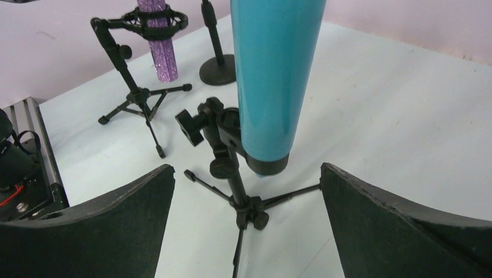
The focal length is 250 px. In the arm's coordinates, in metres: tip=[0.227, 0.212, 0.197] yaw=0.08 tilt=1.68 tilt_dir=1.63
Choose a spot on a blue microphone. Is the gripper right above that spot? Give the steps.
Blue microphone: at (275, 24)
Where the gripper would land: (273, 271)
Gap right in the picture ≈ 0.023 m
Gap up in the picture ≈ -0.010 m (measured in the arm's xy plane; from this camera angle, the point appears above the landing spot)
Picture right, in the arm's axes = (cos(yaw), sin(yaw)) = (cos(0.08), sin(0.08)) = (0.997, 0.080)
Picture up, in the arm's axes = (-sin(yaw), cos(yaw)) = (-0.080, 0.997)
Move = gap right * picture right + gap up * picture up = 0.023 * (0.997, 0.080) + (-0.010) * (-0.080, 0.997) = (0.024, -0.008) m
Goal = tip + move = (0.227, 0.212) + (0.024, -0.008) = (0.251, 0.204) m
Length of the move = sqrt(0.024^2 + (-0.008)^2) = 0.025 m
Lined up (within 0.02 m)? 0.025 >= 0.02, so no
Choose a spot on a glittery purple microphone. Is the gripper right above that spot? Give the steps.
Glittery purple microphone: at (166, 51)
Where the gripper would land: (273, 271)
Gap right in the picture ≈ -0.142 m
Gap up in the picture ≈ 0.302 m
Picture right, in the arm's axes = (cos(yaw), sin(yaw)) = (cos(0.08), sin(0.08)) = (0.997, 0.080)
Picture up, in the arm's axes = (-sin(yaw), cos(yaw)) = (-0.080, 0.997)
Move = gap right * picture right + gap up * picture up = -0.142 * (0.997, 0.080) + 0.302 * (-0.080, 0.997) = (-0.166, 0.290) m
Goal = tip + move = (0.227, 0.212) + (-0.166, 0.290) = (0.061, 0.502) m
Length of the move = sqrt((-0.166)^2 + 0.290^2) = 0.334 m
Lined up (within 0.02 m)? 0.334 >= 0.02, so no
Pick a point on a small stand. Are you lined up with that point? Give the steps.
Small stand: at (216, 120)
Where the gripper would land: (273, 271)
Gap right in the picture ≈ -0.021 m
Gap up in the picture ≈ 0.040 m
Picture right, in the arm's axes = (cos(yaw), sin(yaw)) = (cos(0.08), sin(0.08)) = (0.997, 0.080)
Picture up, in the arm's axes = (-sin(yaw), cos(yaw)) = (-0.080, 0.997)
Move = gap right * picture right + gap up * picture up = -0.021 * (0.997, 0.080) + 0.040 * (-0.080, 0.997) = (-0.024, 0.038) m
Goal = tip + move = (0.227, 0.212) + (-0.024, 0.038) = (0.203, 0.250) m
Length of the move = sqrt((-0.024)^2 + 0.038^2) = 0.045 m
Lined up (within 0.02 m)? 0.045 >= 0.02, so no
